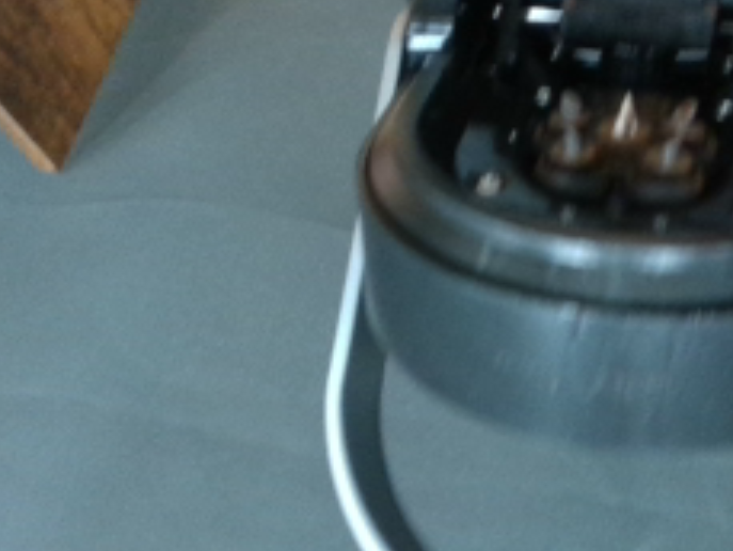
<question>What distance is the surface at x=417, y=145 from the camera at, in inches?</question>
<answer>Approximately 7.4 inches</answer>
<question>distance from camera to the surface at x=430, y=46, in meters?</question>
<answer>Approximately 0.229 meters</answer>
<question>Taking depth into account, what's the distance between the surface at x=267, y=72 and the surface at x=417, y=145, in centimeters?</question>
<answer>Approximately 43.1 centimeters</answer>
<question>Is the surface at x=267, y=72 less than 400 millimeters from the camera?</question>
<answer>No</answer>
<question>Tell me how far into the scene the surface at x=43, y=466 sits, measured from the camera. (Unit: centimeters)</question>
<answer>Approximately 49.7 centimeters</answer>
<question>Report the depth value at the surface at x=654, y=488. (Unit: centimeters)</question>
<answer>Approximately 42.8 centimeters</answer>
